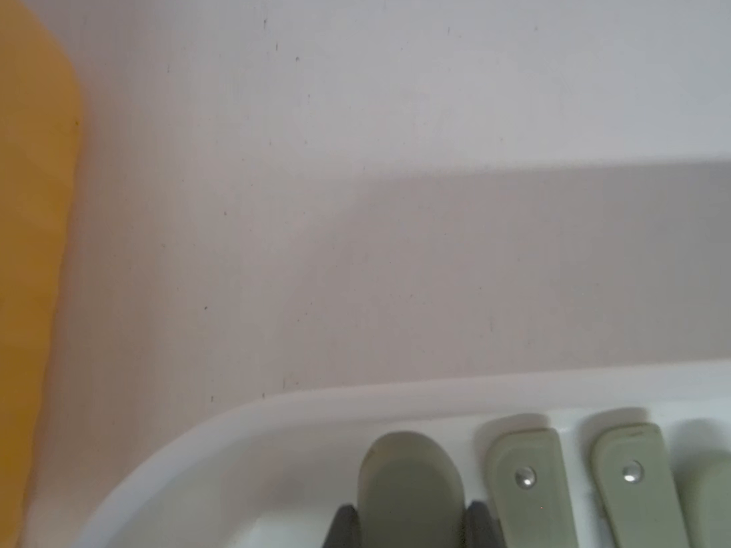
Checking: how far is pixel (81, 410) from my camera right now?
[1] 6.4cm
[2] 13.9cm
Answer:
2
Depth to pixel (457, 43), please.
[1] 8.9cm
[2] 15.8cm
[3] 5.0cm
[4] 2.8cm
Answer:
2
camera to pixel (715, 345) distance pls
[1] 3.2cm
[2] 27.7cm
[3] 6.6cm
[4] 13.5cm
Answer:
4
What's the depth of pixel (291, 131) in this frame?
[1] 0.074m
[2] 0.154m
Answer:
2
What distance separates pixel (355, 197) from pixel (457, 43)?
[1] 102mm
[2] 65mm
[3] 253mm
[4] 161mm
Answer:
2
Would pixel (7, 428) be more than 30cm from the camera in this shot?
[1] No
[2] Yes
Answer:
1
